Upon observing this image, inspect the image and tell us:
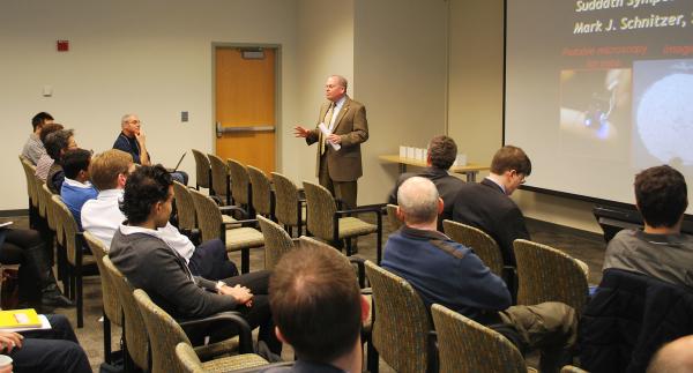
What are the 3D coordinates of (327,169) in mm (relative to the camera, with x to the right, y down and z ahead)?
(-183, -166, 7090)

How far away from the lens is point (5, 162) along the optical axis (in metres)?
8.37

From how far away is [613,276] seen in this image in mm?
2547

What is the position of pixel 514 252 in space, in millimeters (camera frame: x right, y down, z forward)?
(826, 324, 3637)

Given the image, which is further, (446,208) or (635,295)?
(446,208)

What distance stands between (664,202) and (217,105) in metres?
7.35

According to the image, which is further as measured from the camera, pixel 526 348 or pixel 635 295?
pixel 526 348

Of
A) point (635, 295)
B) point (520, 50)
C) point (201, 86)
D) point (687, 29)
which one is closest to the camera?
point (635, 295)

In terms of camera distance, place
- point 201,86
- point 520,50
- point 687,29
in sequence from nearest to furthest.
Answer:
point 687,29 < point 520,50 < point 201,86

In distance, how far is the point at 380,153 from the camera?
881 cm

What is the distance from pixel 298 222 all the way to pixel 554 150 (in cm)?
291

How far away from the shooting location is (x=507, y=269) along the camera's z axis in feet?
12.4

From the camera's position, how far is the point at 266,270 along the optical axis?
3.73 m

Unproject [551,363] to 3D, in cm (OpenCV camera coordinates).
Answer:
(90, 77, 324)

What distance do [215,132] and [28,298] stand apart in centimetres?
500

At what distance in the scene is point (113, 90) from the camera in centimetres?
880

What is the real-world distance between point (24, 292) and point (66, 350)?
6.71 ft

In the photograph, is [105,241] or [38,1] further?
[38,1]

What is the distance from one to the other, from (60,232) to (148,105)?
4.44m

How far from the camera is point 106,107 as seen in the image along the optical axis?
8.80m

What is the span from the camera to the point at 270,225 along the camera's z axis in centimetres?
375

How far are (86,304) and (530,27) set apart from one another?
16.0 ft

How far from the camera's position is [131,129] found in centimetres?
688
